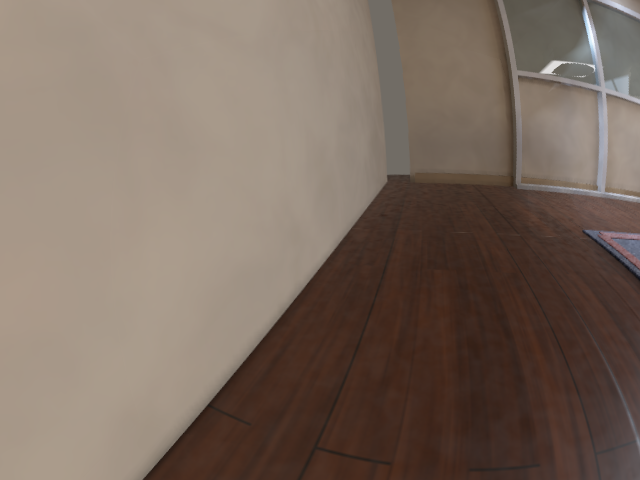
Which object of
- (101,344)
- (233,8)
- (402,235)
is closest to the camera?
(101,344)

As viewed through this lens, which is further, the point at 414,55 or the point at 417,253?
the point at 414,55

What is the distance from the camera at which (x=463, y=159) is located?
7.525 ft

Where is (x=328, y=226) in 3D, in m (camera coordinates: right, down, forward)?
(0.034, -0.054, 1.068)

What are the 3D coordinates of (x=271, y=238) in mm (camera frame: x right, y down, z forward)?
(-124, -4, 675)

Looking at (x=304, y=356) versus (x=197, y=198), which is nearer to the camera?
(x=197, y=198)

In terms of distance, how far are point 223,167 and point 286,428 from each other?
0.508 metres

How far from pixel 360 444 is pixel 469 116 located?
2.715 metres

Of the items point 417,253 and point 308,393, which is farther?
point 417,253

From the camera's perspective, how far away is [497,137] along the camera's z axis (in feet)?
6.807

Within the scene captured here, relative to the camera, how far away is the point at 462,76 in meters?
1.982

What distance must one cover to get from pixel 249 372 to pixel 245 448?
19.5cm

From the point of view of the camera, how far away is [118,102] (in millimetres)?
261

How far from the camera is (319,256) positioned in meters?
0.990

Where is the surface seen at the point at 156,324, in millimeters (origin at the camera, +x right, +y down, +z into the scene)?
(-258, 133, 352)

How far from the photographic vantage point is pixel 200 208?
0.442 meters

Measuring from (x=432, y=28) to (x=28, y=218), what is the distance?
119.58 inches

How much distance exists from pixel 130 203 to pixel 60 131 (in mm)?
147

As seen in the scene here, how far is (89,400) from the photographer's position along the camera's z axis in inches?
8.60

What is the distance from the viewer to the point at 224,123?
47.8cm

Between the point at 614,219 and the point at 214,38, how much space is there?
8.046 ft

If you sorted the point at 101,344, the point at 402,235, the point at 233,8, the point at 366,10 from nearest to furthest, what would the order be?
the point at 101,344, the point at 233,8, the point at 402,235, the point at 366,10

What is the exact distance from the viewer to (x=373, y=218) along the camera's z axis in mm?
1518
